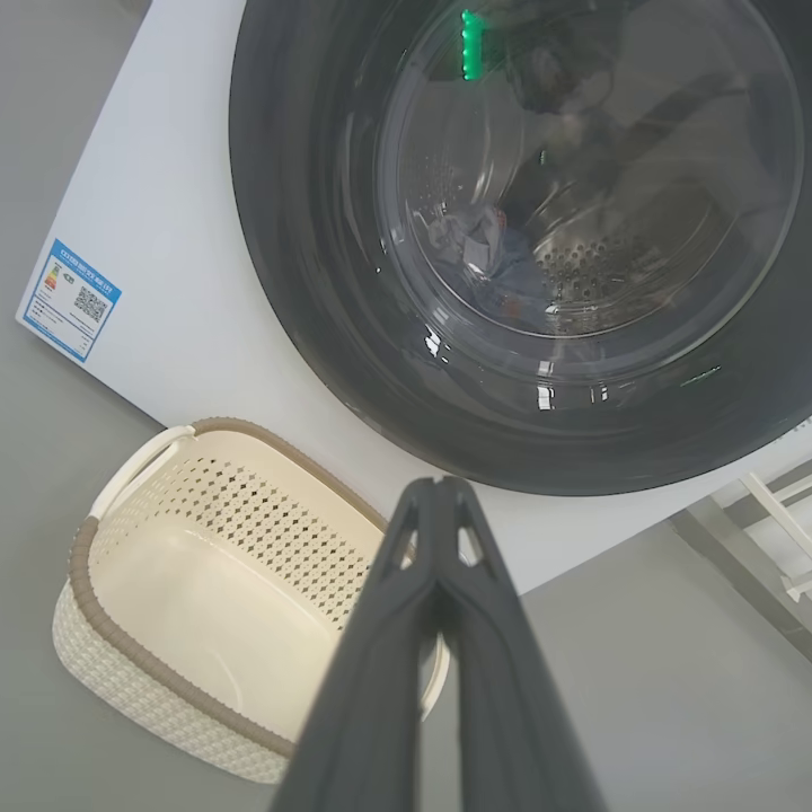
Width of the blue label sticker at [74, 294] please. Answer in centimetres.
7.0

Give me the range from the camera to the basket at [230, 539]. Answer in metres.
0.564

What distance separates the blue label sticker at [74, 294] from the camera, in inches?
19.2

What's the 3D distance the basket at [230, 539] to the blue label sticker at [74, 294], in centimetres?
27.2

